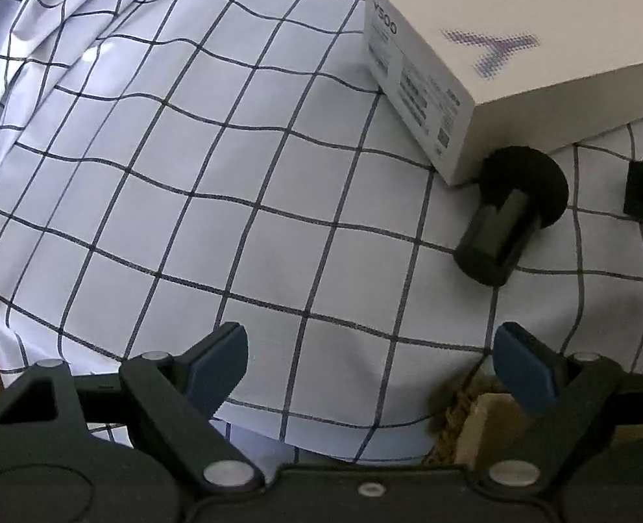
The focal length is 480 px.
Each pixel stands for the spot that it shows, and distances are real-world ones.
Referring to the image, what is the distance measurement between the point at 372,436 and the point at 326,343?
0.039m

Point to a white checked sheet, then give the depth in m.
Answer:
(214, 106), 0.223 m

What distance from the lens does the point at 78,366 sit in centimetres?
18.8

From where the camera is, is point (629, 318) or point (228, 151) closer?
point (629, 318)

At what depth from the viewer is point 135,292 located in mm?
192

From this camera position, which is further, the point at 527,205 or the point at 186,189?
the point at 186,189

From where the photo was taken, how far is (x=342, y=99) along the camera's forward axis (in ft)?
0.730

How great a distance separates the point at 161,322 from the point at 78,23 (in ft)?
0.613

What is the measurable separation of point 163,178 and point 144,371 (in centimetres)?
13.6

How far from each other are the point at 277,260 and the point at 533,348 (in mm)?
107

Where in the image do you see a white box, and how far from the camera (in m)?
(532,61), 0.163 m

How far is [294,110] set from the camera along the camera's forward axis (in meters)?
0.220

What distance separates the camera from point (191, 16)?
0.797 feet

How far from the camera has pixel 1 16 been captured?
0.691 feet

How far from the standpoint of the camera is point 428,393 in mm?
168

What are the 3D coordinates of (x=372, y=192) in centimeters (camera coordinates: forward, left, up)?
(19.9, -2.1, 2.8)

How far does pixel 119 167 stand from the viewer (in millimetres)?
211

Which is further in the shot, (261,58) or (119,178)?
(261,58)

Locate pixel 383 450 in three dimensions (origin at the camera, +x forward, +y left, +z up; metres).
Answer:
(0.174, -0.022, -0.072)
